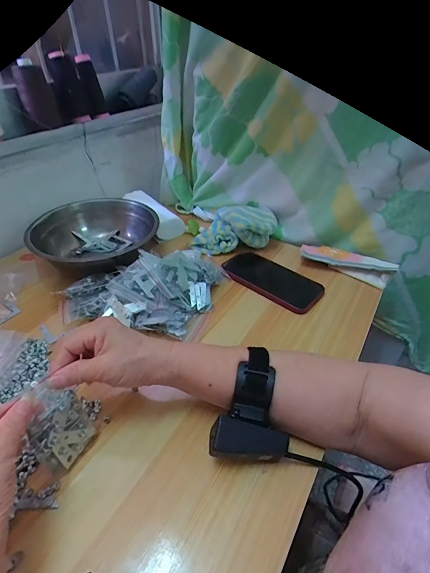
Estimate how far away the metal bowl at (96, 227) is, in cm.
57.6
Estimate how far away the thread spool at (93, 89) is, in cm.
66.8
